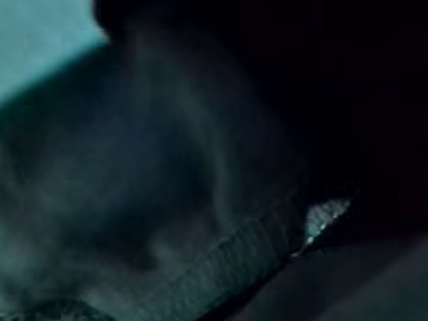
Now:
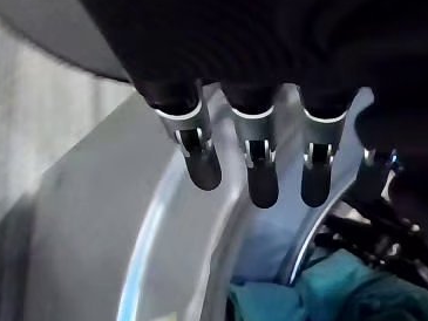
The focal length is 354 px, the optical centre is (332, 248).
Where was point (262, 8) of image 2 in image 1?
moved
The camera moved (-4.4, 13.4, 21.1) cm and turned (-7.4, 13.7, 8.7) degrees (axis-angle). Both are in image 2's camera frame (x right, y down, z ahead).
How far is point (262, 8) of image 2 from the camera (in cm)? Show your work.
Same point in image 1: it moved, so can't triangulate
Depth by eye ≈ 6.5 cm
